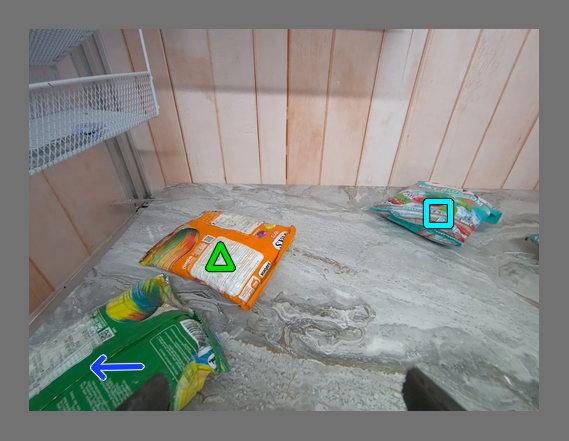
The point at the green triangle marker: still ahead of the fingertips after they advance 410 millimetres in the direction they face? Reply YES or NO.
NO

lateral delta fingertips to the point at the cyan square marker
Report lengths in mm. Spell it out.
two hundred twenty millimetres right

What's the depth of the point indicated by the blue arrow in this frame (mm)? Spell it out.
one hundred seventy millimetres

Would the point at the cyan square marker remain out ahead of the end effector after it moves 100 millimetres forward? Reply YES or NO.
YES

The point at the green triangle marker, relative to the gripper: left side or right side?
left

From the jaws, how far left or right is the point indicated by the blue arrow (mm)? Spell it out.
one hundred thirty-seven millimetres left

